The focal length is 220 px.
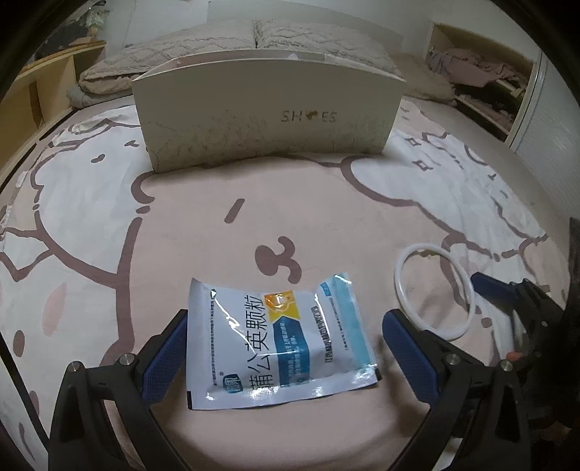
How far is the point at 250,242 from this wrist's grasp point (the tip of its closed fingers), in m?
0.05

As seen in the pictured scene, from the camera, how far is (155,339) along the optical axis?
0.08 meters

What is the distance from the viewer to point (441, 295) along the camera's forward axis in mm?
135

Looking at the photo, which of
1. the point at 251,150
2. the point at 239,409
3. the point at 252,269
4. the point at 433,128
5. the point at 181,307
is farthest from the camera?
the point at 433,128

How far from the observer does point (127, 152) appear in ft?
0.77

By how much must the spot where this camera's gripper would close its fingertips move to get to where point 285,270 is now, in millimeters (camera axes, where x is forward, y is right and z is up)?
(11, -1, 21)

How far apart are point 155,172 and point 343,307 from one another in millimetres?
231

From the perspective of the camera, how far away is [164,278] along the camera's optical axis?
12.8 centimetres

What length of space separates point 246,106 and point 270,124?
0.113 feet

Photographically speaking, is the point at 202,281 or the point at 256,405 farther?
the point at 202,281

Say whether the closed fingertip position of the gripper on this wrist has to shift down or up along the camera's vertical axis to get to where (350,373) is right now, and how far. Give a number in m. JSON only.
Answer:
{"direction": "down", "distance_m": 0.030}

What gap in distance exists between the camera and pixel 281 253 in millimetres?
150

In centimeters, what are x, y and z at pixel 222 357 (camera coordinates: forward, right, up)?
(9.3, -3.1, -5.2)

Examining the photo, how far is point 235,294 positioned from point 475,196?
0.35m

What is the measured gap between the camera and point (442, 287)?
0.14 meters

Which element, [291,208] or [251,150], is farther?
[251,150]

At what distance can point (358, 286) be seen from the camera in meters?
0.14

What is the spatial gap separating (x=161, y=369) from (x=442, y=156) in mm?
462

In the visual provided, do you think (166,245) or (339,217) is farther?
(339,217)

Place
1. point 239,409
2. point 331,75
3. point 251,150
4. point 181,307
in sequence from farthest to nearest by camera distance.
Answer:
1. point 251,150
2. point 331,75
3. point 181,307
4. point 239,409

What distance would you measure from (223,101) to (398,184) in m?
0.20

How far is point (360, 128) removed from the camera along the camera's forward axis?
236 millimetres

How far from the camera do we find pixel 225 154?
223mm

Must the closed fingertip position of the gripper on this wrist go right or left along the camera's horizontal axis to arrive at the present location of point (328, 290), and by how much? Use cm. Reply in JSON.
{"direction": "right", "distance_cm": 2.4}

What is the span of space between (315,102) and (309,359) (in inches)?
9.09

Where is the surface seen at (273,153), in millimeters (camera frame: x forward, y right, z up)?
(237, -17, 108)

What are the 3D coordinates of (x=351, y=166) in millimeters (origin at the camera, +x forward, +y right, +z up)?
(234, 71, 94)
